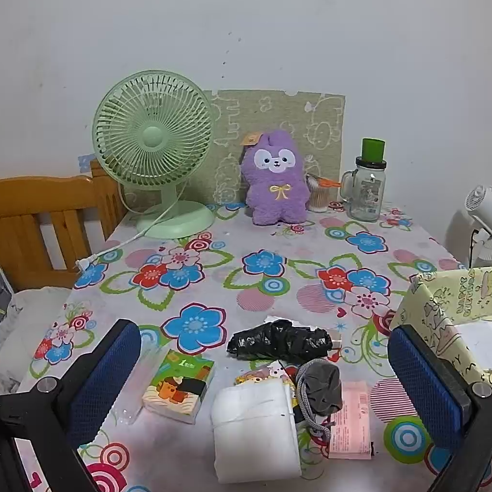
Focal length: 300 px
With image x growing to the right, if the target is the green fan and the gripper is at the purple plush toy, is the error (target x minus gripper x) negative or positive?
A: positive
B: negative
B
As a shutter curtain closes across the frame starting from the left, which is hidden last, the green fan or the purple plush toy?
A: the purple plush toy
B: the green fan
A
